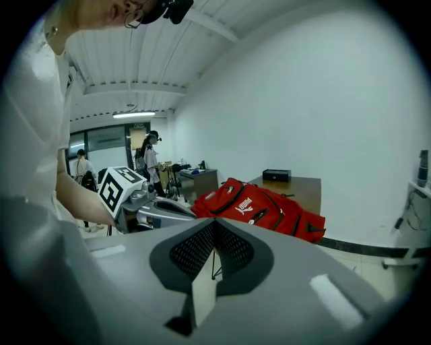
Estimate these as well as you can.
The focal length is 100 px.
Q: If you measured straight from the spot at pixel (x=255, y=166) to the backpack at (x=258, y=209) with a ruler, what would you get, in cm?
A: About 92.5 cm.
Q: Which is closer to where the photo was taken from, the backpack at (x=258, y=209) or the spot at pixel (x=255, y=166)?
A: The backpack at (x=258, y=209).
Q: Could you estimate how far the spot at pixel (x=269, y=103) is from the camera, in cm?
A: About 87.6 cm.
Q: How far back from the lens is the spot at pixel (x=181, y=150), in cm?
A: About 312.9 cm.
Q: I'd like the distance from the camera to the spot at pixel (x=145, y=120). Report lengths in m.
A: About 3.303 m.
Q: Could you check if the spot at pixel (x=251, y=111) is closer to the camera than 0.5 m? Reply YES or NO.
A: NO.
